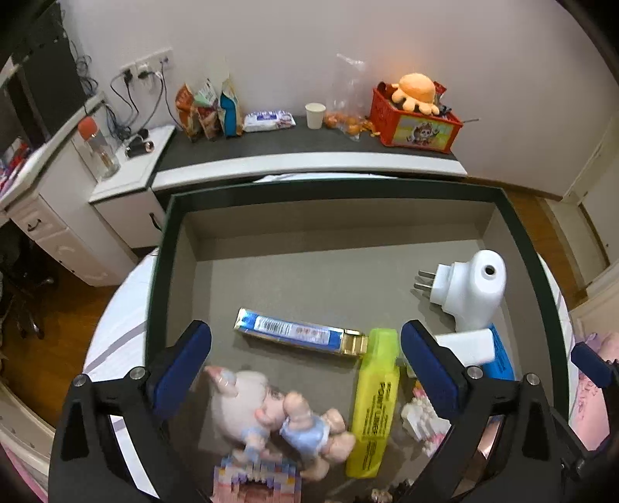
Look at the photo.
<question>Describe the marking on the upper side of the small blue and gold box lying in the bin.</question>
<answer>It has a white barcode label with dark vertical lines.</answer>
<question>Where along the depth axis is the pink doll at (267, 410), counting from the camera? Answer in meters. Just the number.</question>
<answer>0.093</answer>
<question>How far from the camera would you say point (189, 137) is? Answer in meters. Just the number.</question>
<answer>0.783</answer>
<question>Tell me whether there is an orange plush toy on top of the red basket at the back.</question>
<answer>Yes, there is.</answer>
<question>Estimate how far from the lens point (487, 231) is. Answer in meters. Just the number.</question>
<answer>0.189</answer>
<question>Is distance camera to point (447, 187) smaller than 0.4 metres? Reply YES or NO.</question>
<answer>YES</answer>
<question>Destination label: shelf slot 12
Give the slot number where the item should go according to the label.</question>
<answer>The item should go in shelf slot 12.</answer>
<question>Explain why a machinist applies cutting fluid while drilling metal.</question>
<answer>Cutting fluid cools and lubricates the drill bit, which reduces wear and gives a cleaner hole.</answer>
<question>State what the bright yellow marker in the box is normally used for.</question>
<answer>Highlighting text.</answer>
